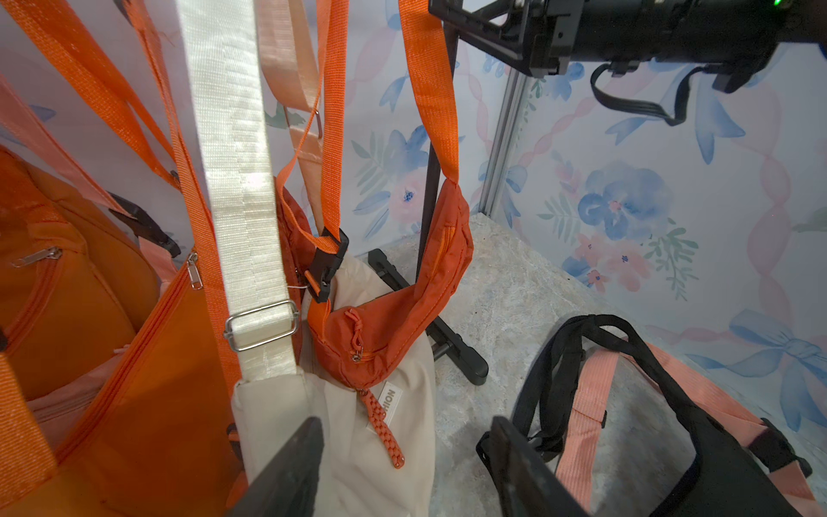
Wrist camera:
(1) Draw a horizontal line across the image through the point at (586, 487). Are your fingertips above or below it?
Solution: Above.
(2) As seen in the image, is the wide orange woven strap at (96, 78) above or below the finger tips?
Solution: Above.
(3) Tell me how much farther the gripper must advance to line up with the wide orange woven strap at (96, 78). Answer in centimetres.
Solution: 15.7 centimetres.
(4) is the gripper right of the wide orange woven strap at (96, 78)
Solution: Yes.
